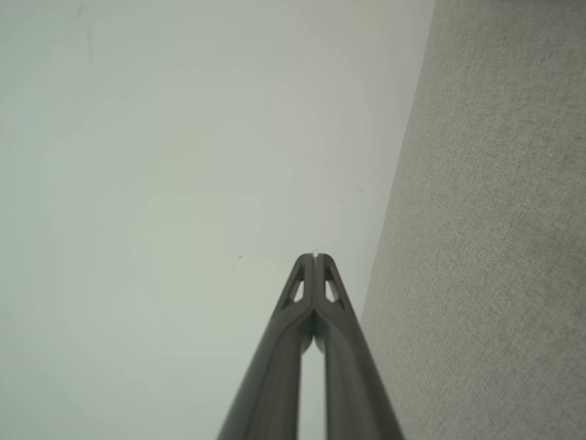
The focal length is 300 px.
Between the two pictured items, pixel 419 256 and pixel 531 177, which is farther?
pixel 419 256

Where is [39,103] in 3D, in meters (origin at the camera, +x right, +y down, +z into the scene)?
(-0.379, -0.174, 0.467)

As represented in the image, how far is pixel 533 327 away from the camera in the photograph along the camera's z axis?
0.436 ft

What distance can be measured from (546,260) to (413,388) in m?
0.170

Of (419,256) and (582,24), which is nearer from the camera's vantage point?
(582,24)

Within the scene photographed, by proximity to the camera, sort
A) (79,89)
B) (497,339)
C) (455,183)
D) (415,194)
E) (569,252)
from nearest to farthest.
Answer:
(569,252), (497,339), (455,183), (415,194), (79,89)

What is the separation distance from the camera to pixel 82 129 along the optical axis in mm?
483

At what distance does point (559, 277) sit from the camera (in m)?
0.122

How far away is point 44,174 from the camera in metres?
0.507

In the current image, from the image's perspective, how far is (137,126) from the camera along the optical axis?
48.7 cm

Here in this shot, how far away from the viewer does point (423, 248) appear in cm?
25.5

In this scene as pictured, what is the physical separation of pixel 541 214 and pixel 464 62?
0.148 meters

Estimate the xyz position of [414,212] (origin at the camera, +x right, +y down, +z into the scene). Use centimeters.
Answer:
(11.7, -0.7, 28.5)

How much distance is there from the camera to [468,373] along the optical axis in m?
0.177

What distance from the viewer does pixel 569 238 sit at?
0.391 ft

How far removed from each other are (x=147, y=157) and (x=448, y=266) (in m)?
0.473

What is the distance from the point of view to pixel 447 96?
0.805 ft

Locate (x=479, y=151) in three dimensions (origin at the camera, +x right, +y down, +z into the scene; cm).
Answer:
(12.3, -4.5, 18.9)

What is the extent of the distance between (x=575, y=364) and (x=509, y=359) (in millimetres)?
38

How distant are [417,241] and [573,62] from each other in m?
0.175

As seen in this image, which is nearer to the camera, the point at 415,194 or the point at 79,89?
the point at 415,194

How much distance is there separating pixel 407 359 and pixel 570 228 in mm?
189

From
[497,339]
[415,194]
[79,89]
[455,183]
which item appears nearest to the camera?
[497,339]
